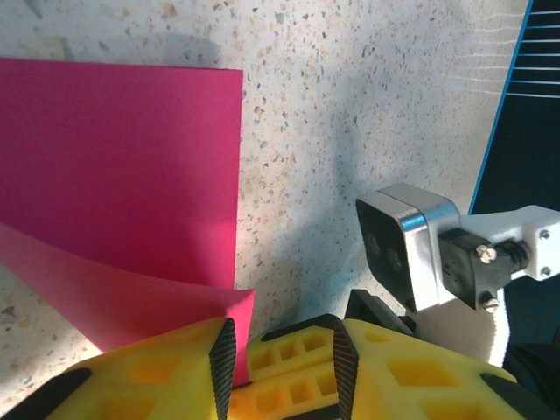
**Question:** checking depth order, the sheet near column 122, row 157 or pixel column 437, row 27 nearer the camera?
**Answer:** sheet near column 122, row 157

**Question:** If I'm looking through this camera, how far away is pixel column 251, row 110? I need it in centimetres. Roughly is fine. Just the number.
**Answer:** 12

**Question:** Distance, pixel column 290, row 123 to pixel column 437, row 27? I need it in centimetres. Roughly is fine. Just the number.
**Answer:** 16

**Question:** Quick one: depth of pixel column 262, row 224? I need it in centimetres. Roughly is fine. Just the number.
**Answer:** 14

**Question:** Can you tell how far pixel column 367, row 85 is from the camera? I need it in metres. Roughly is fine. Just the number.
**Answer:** 0.17

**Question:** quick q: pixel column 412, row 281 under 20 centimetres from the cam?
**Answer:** yes

